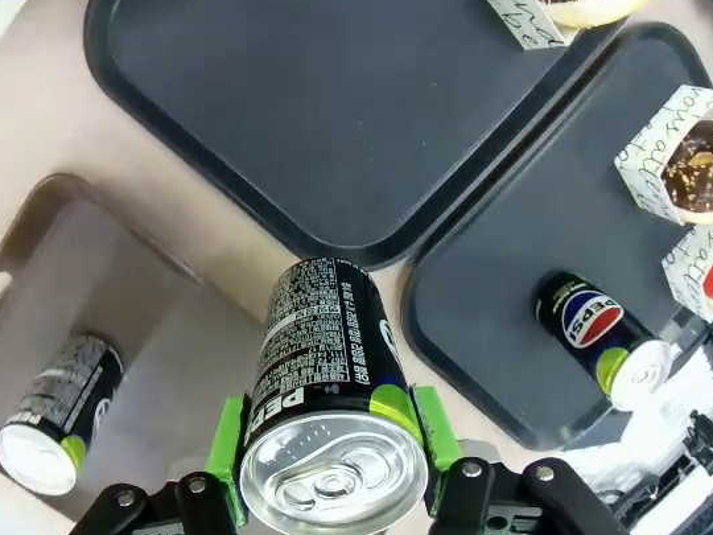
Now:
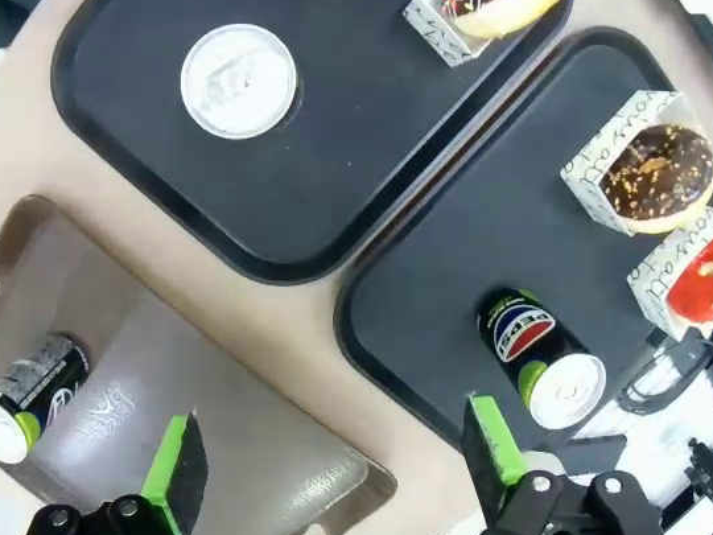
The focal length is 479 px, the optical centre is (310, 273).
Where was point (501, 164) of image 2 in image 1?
[565, 150]
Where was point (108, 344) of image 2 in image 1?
[146, 340]
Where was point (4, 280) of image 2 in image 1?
[17, 273]
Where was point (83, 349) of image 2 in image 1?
[117, 349]
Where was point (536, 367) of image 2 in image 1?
[618, 354]
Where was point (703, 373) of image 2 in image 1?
[700, 348]
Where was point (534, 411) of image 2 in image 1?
[612, 396]
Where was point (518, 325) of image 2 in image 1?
[589, 311]
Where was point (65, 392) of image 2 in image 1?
[105, 403]
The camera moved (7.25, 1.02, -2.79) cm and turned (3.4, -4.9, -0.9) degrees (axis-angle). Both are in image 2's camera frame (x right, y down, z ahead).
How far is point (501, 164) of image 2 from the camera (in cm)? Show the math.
Match in image 1: (565, 150)
Lens distortion: too large to triangulate
Estimated depth ≈ 31.8 cm
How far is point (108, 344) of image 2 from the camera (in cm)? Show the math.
Match in image 1: (146, 340)
Lens distortion: too large to triangulate
Estimated depth ≈ 36.5 cm
